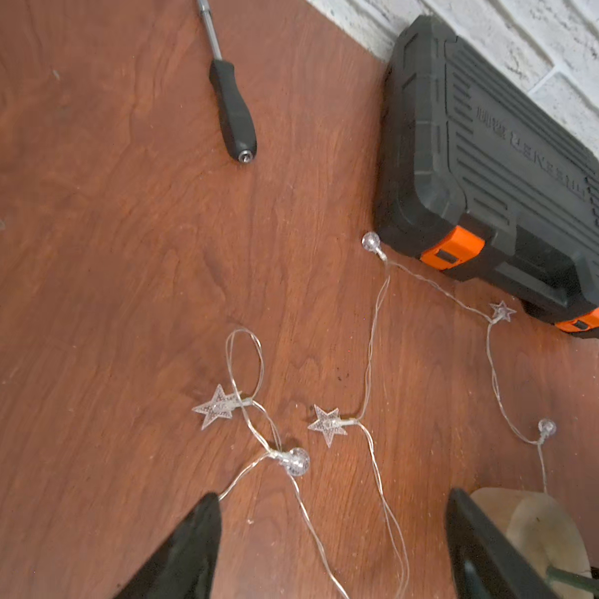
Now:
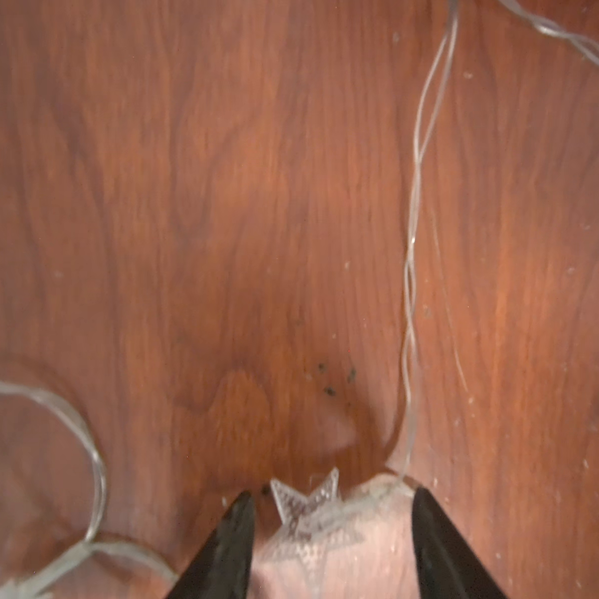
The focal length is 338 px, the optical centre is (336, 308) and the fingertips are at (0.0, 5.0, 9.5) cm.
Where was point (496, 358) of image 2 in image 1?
[398, 390]
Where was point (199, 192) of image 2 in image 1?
[312, 301]
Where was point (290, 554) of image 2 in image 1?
[320, 430]
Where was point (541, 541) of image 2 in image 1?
[413, 481]
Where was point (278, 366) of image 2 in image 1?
[324, 363]
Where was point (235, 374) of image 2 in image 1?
[310, 360]
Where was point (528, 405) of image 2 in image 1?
[409, 414]
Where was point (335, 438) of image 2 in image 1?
[338, 397]
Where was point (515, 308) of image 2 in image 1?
[406, 374]
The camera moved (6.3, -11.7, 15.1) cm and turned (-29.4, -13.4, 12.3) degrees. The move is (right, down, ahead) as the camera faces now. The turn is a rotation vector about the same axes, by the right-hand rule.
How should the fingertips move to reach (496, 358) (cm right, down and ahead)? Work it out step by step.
In image 1: (398, 390)
Lens distortion: small
Without the rotation = (398, 390) rotated by (29.4, 13.4, -12.3) degrees = (487, 186)
Parallax in y = 186 − 358 = -172 px
Pixels from centre = 186 − 308 = -122 px
Depth = (focal length × move down − pixels from centre × move ahead) / parallax = (338 × (-11.7) − (-122) × 15.1) / (-172) = (-3954.6 − (-1842.2)) / (-172) = -2112.4 / (-172) = 12.3 cm
Right of the camera = (x − centre x) × depth / focal length = (496 − 336) × 12.3 / 338 = 5.8 cm
Down from the camera = (y − centre y) × depth / focal length = (358 − 308) × 12.3 / 338 = 1.8 cm
Offset = (right, down, depth) − fingertips = (5.8, 1.8, 12.3) − (0.0, 5.0, 9.5) = (5.8, -3.2, 2.8) cm
Would the fingertips close on that exact spot? no
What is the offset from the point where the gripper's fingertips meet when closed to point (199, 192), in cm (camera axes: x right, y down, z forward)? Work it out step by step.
In image 1: (312, 301)
Lens distortion: small
Without the rotation = (312, 301) rotated by (29.4, 13.4, -12.3) degrees = (373, 105)
Parallax in x = 373 − 199 = 174 px
Pixels from centre = 373 − 336 = 37 px
Depth = (focal length × move right − pixels from centre × move ahead) / parallax = (338 × 6.3 − 37 × 15.1) / 174 = (2129.4 − 558.7) / 174 = 1570.7 / 174 = 9.0 cm
Right of the camera ≈ -3.7 cm
Down from the camera ≈ -2.9 cm
Offset = (right, down, depth) − fingertips = (-3.7, -2.9, 9.0) − (0.0, 5.0, 9.5) = (-3.7, -7.9, -0.5) cm
Would the fingertips close on that exact spot? no
